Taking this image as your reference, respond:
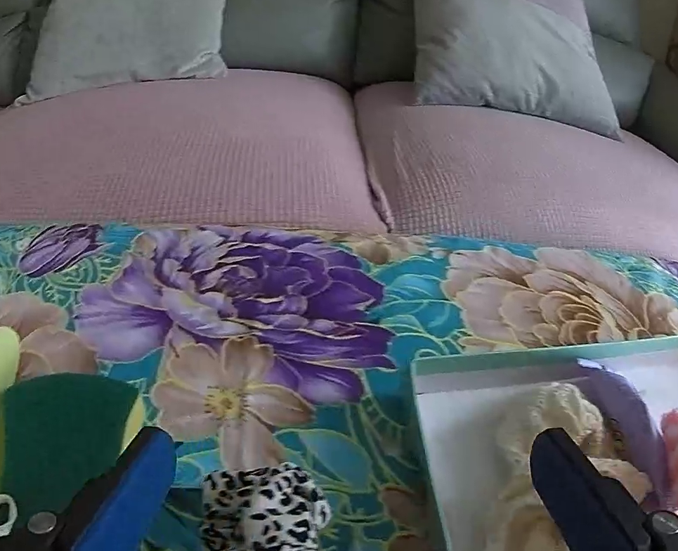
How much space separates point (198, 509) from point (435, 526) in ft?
0.347

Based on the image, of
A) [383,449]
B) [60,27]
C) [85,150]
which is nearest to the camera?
[383,449]

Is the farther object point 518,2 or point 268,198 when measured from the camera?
point 518,2

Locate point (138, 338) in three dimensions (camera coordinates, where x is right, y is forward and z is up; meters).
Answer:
(-0.121, 0.238, -0.036)

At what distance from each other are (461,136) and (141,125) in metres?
0.408

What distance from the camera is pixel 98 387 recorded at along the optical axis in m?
0.173

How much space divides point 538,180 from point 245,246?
347 millimetres

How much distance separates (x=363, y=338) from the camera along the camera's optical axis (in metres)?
0.254

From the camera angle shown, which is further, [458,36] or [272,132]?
[458,36]

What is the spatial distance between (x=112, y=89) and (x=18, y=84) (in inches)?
17.62

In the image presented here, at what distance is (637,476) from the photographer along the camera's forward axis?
14.5cm

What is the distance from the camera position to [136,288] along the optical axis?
26.9 cm

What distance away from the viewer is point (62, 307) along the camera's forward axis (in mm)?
248

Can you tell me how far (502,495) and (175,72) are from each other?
0.719 m

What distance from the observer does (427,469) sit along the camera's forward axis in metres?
0.167

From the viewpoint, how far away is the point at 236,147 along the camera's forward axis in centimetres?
44.2

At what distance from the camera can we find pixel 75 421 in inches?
6.22

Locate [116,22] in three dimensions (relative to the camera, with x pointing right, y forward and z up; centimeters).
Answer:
(-38.8, 58.7, 45.0)

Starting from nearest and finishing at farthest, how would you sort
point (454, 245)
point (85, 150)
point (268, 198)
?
point (454, 245) < point (268, 198) < point (85, 150)

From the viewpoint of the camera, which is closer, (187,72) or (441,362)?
(441,362)

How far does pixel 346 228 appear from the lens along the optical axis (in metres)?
0.398

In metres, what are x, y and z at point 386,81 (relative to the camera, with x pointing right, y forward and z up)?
(0.094, 0.815, 0.398)

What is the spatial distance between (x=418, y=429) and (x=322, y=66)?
788 millimetres
